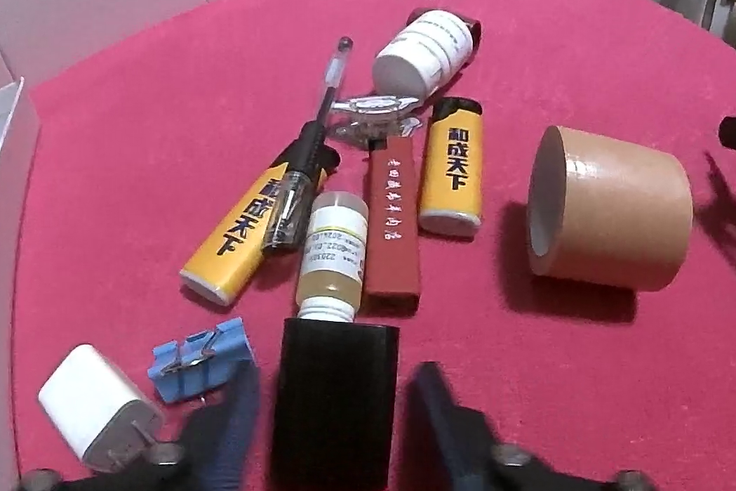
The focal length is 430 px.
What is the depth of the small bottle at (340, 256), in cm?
13.6
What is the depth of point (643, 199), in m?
0.103
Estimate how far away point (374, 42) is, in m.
0.257
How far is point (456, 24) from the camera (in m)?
0.199
